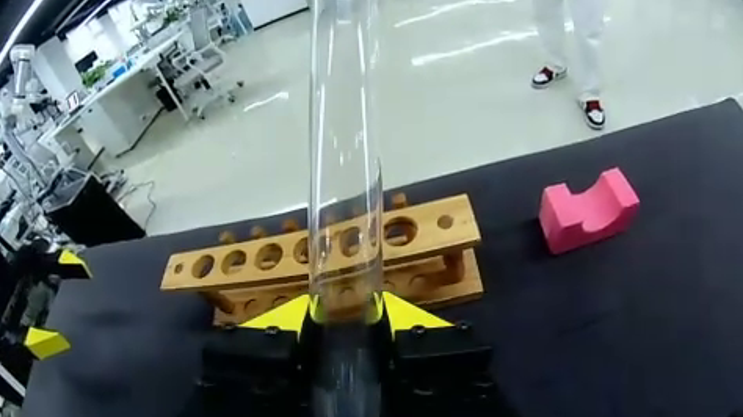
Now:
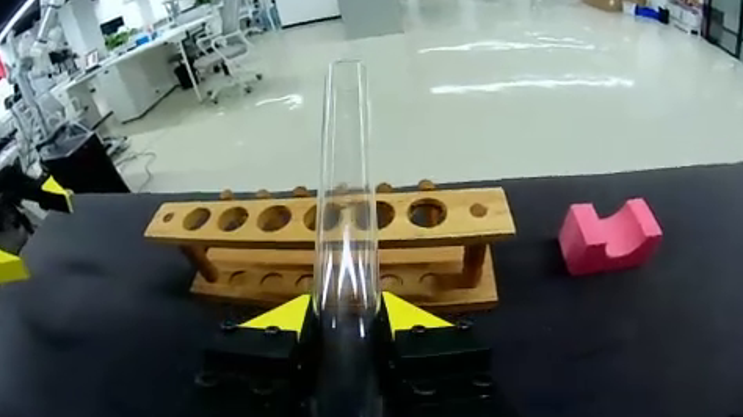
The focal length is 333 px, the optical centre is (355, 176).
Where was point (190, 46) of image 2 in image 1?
[166, 67]
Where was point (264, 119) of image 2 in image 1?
[253, 125]
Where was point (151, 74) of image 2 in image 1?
[134, 103]
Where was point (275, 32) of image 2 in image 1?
[247, 35]
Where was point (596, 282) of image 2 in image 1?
[580, 255]
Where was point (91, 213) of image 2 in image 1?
[108, 268]
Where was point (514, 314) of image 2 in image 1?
[501, 301]
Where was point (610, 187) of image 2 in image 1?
[587, 154]
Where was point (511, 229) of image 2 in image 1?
[477, 236]
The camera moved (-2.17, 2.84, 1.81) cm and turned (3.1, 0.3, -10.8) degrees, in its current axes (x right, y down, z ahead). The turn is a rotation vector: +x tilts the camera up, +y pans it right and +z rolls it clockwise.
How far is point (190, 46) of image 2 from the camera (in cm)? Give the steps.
In image 1: (166, 67)
Lens distortion: too large to triangulate
Depth by eye ≈ 295.6 cm
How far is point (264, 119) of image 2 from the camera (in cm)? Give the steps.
In image 1: (253, 125)
Lens distortion: small
Without the rotation = (253, 125) rotated by (-3.1, -0.3, 10.8) degrees = (262, 125)
Disparity in y = 125 - 119 = 6 px, too small to triangulate
Depth by eye ≈ 233.2 cm
